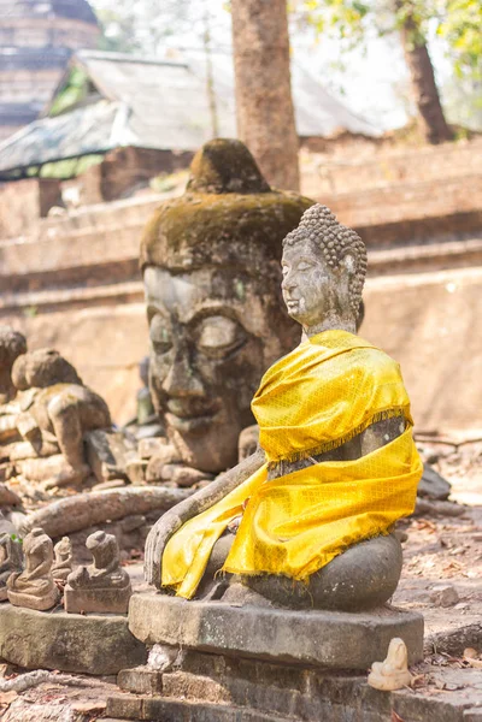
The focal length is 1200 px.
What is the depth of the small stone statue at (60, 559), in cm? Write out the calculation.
Endpoints: (65, 536), (61, 581)
Physical span ≈ 20.0 cm
Span in pixels = √((65 − 61)² + (581 − 536)²) = 45 px
Depth = focal length × physical span / span in pixels = 1200 × 20.0 / 45 = 533.3 cm
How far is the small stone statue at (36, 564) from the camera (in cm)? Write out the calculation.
Endpoints: (34, 528), (33, 610)
Physical span ≈ 33.9 cm
Span in pixels = √((34 − 33)² + (610 − 528)²) = 82 px
Depth = focal length × physical span / span in pixels = 1200 × 33.9 / 82 = 496.1 cm
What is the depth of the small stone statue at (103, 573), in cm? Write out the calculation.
Endpoints: (97, 531), (97, 614)
Physical span ≈ 33.8 cm
Span in pixels = 614 − 531 = 83 px
Depth = focal length × physical span / span in pixels = 1200 × 33.8 / 83 = 488.7 cm
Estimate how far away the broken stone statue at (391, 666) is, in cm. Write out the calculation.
Endpoints: (392, 638), (392, 691)
Physical span ≈ 16.6 cm
Span in pixels = 691 − 638 = 53 px
Depth = focal length × physical span / span in pixels = 1200 × 16.6 / 53 = 375.8 cm
